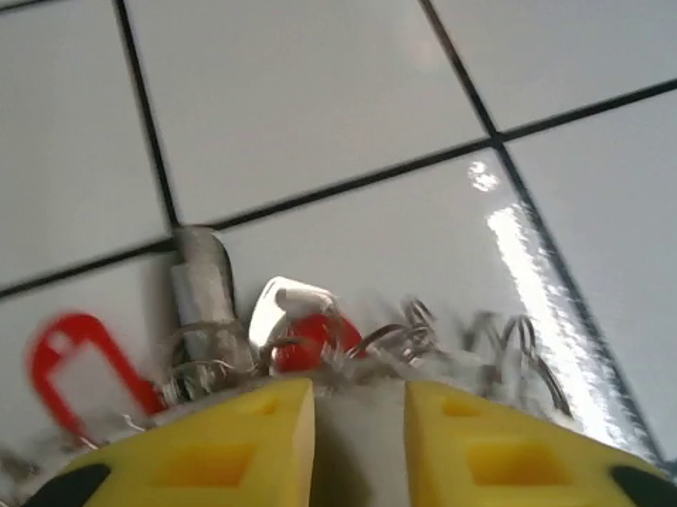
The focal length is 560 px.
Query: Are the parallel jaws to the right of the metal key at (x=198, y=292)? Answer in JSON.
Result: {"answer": true}
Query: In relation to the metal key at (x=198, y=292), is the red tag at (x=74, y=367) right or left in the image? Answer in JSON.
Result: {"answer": "left"}
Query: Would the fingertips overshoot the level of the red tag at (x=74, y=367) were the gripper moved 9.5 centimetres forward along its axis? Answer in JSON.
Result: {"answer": true}
